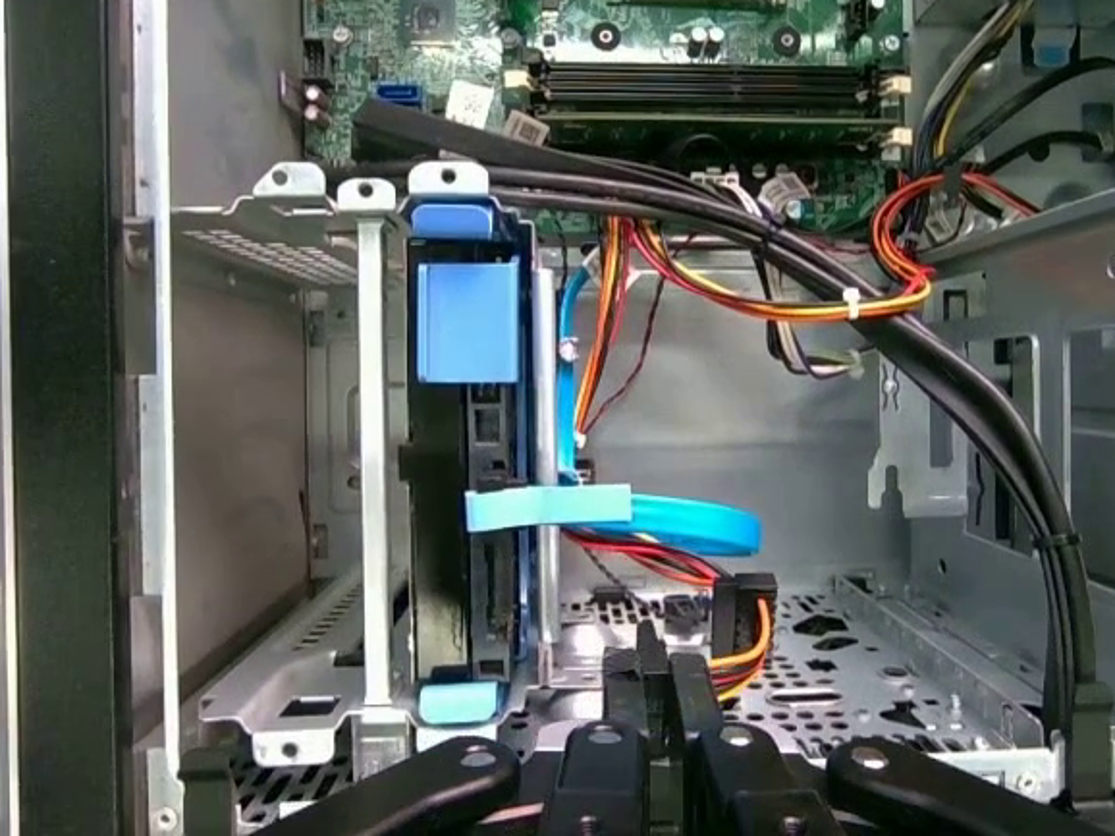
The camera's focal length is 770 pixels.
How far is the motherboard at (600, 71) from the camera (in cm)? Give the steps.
Actual size ≈ 23.8 cm
Opposite edges: (303, 71), (901, 71)
Apparent size = 901 − 303 = 598 px
Depth = focal length × actual size ÷ apparent size = 770 × 23.8 ÷ 598 = 30.6 cm
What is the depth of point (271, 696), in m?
0.180
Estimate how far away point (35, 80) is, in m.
0.145
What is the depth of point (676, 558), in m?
0.212
